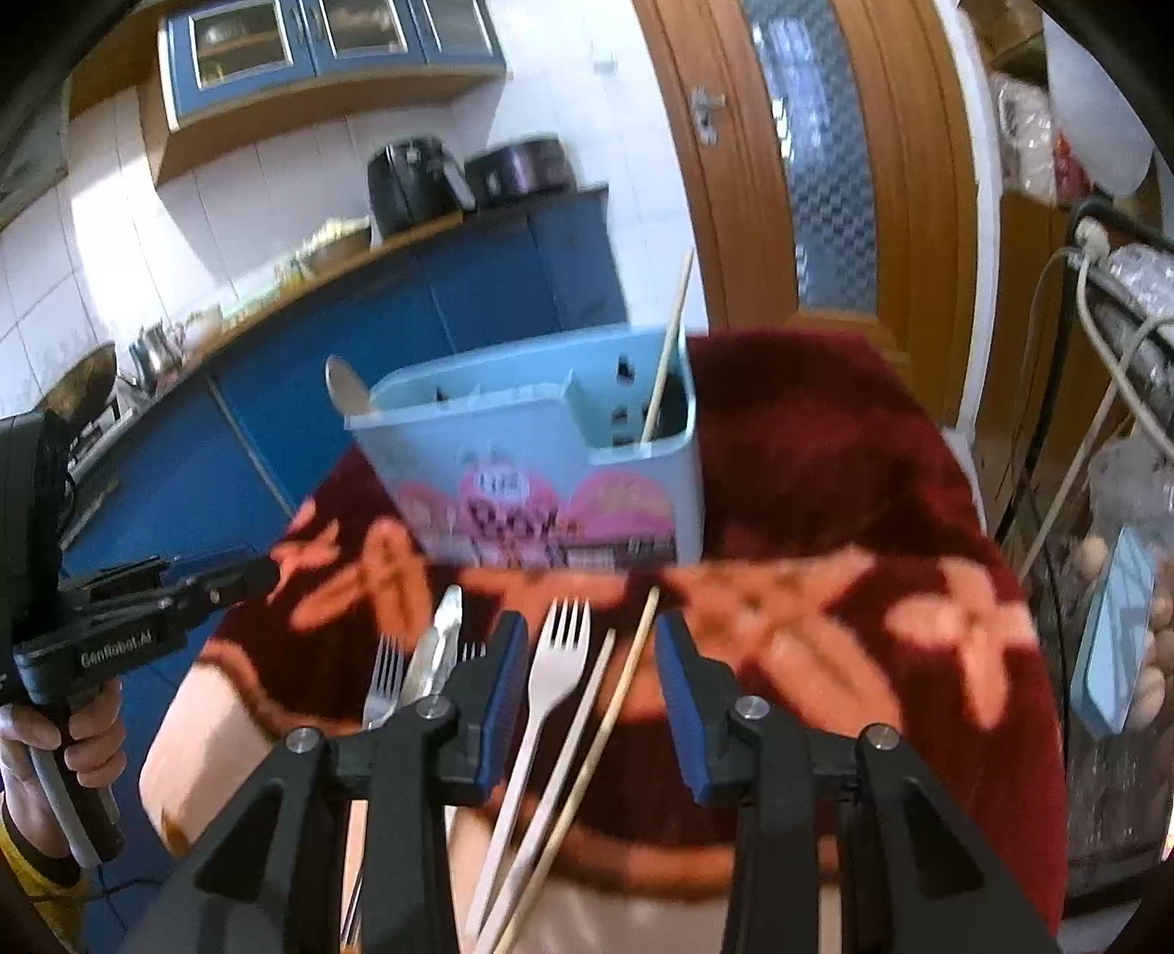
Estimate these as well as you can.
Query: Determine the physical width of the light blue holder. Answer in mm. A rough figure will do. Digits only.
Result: 131
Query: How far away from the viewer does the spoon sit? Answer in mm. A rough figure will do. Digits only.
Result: 223
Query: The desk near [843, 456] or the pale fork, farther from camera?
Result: desk
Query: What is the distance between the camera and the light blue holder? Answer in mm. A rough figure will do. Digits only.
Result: 212
